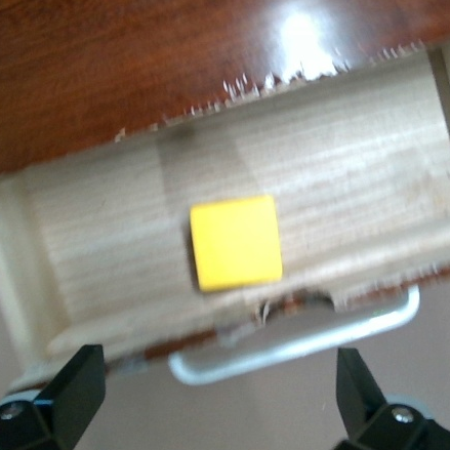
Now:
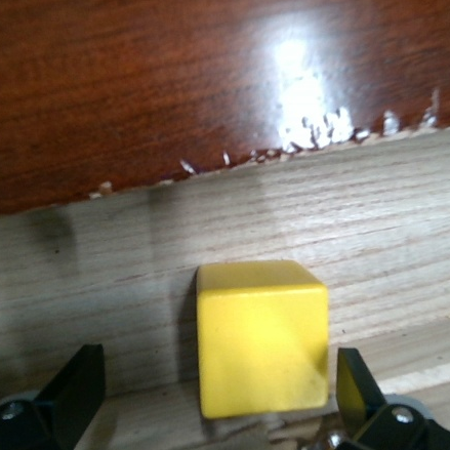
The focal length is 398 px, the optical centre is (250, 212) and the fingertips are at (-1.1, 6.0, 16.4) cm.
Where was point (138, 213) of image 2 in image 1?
[154, 172]
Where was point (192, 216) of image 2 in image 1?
[190, 171]
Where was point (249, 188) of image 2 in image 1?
[227, 146]
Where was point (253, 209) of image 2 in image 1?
[232, 161]
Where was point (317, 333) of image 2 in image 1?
[269, 231]
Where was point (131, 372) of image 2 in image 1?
[159, 282]
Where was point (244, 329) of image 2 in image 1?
[220, 230]
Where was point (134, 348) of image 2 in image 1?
[160, 265]
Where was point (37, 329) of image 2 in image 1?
[95, 256]
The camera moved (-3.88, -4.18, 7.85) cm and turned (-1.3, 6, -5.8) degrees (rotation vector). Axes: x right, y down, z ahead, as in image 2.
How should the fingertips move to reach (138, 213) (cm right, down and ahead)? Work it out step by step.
Same point in image 1: (154, 172)
Lens distortion: small
With the camera's turn undone = (154, 172) rotated by (1.3, -6, 5.8) degrees = (114, 149)
Parallax in y = 149 − 213 = -64 px
Pixels from centre = 149 − 212 = -63 px
Depth = (focal length × move down − pixels from centre × move ahead) ÷ parallax = (398 × (-4.18) − (-63) × 7.85) ÷ (-64) = (-1663.64 − (-494.55)) ÷ (-64) = -1169.09 ÷ (-64) = 18.3 cm
Right of the camera = (x − centre x) × depth ÷ focal length = (138 − 250) × 18.3 ÷ 398 = -5.1 cm
Down from the camera = (y − centre y) × depth ÷ focal length = (213 − 212) × 18.3 ÷ 398 = 0.0 cm
Offset = (right, down, depth) − fingertips = (-5.1, 0.0, 18.3) − (-1.1, 6.0, 16.4) = (-4.0, -6.0, 1.9) cm
Between the fingers? no
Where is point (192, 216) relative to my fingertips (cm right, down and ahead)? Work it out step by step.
Same point in image 1: (190, 171)
Lens distortion: small
With the camera's turn undone = (190, 171) rotated by (1.3, -6, 5.8) degrees = (151, 153)
Parallax in y = 153 − 216 = -63 px
Pixels from centre = 153 − 212 = -59 px
Depth = (focal length × move down − pixels from centre × move ahead) ÷ parallax = (398 × (-4.18) − (-59) × 7.85) ÷ (-63) = (-1663.64 − (-463.15)) ÷ (-63) = -1200.49 ÷ (-63) = 19.1 cm
Right of the camera = (x − centre x) × depth ÷ focal length = (192 − 250) × 19.1 ÷ 398 = -2.8 cm
Down from the camera = (y − centre y) × depth ÷ focal length = (216 − 212) × 19.1 ÷ 398 = 0.2 cm
Offset = (right, down, depth) − fingertips = (-2.8, 0.2, 19.1) − (-1.1, 6.0, 16.4) = (-1.7, -5.8, 2.7) cm
Between the fingers? no
